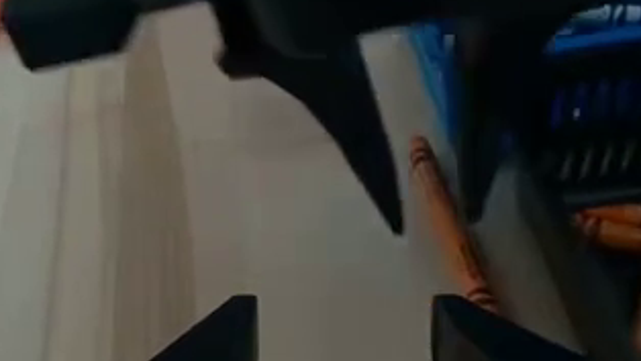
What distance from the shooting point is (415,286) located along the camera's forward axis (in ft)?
0.697

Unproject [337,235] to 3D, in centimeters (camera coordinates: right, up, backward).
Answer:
(0.6, -1.9, -22.8)

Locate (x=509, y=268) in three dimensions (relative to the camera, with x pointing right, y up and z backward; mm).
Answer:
(61, -28, -213)

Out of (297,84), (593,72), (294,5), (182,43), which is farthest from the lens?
(182,43)

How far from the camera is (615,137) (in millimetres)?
209

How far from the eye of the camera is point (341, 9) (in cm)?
9.3

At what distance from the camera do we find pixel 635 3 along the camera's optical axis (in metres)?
0.279

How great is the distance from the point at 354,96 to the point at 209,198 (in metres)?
0.096

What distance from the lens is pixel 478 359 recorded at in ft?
0.282

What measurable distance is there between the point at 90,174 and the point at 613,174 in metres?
0.189

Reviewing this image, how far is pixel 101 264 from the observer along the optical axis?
0.229 meters

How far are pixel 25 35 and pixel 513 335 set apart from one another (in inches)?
4.68

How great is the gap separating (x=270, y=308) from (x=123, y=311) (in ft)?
0.162

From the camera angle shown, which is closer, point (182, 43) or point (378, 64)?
point (378, 64)

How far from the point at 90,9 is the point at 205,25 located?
0.176 m

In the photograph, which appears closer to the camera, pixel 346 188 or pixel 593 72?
pixel 593 72

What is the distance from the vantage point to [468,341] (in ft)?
0.291

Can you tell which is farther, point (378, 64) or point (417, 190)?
point (378, 64)

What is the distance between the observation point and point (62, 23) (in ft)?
0.468

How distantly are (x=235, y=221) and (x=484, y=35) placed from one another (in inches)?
4.57

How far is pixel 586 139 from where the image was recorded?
0.208m

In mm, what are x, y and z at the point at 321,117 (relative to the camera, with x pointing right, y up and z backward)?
(0, 16, -170)

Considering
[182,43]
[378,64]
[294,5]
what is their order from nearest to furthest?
[294,5]
[378,64]
[182,43]
